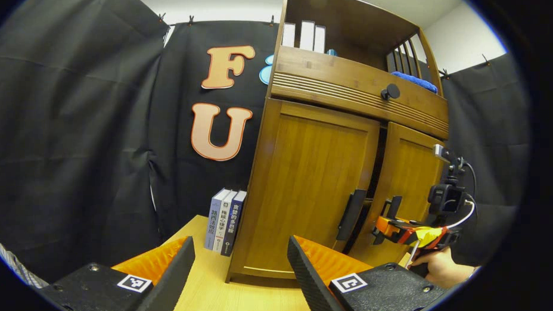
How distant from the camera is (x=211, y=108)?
3.094ft

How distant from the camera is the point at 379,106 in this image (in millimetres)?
403

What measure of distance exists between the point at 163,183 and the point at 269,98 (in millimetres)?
922

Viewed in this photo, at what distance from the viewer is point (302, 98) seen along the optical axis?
1.300 ft

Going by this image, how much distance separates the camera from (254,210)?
0.41 meters

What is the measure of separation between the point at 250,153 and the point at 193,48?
0.81m

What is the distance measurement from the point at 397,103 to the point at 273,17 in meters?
1.07

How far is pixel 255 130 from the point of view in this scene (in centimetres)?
97.1

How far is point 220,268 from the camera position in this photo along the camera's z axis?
1.737 ft

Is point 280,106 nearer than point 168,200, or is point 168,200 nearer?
point 280,106

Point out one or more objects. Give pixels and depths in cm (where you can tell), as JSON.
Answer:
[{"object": "blue cloth", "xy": [414, 80]}, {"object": "round knob", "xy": [390, 92], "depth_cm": 36.0}, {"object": "brown wooden shoe cabinet", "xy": [328, 167], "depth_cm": 41.6}, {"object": "table", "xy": [232, 310]}]

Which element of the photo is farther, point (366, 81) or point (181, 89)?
point (181, 89)

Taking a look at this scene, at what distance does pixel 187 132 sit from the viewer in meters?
0.96

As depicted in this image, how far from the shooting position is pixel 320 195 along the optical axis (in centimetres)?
41.9

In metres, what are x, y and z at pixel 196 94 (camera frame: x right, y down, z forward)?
(-0.432, -0.386, 0.938)

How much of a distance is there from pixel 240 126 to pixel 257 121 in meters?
0.10

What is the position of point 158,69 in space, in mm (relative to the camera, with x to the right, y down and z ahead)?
(-685, -586, 864)

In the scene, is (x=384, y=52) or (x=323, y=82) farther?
(x=384, y=52)
